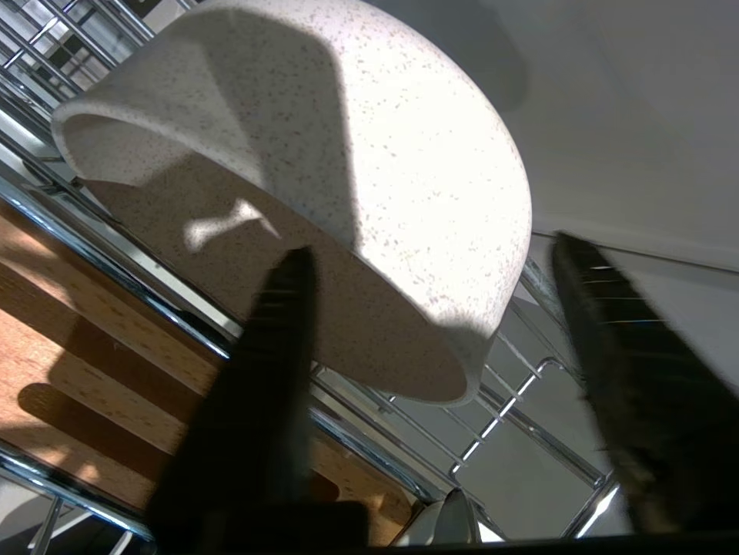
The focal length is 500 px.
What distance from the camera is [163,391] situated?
133mm

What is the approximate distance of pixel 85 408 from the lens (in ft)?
0.416

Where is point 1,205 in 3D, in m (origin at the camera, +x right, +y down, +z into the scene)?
(-0.082, -0.016, 0.116)

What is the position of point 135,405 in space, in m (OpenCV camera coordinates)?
(-0.060, 0.033, 0.131)

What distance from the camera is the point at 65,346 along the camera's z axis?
12.4 centimetres

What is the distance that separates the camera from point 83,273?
0.123 m

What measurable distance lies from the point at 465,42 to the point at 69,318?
0.723 feet

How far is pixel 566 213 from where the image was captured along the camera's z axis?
0.332 m

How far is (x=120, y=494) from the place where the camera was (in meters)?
0.132

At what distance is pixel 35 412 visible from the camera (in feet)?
0.404

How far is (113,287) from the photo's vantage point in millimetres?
126

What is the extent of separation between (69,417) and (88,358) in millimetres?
15

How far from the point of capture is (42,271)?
0.396 ft

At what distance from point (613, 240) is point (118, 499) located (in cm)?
29.7

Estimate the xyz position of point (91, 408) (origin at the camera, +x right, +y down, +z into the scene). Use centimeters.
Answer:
(-6.9, 3.2, 12.7)
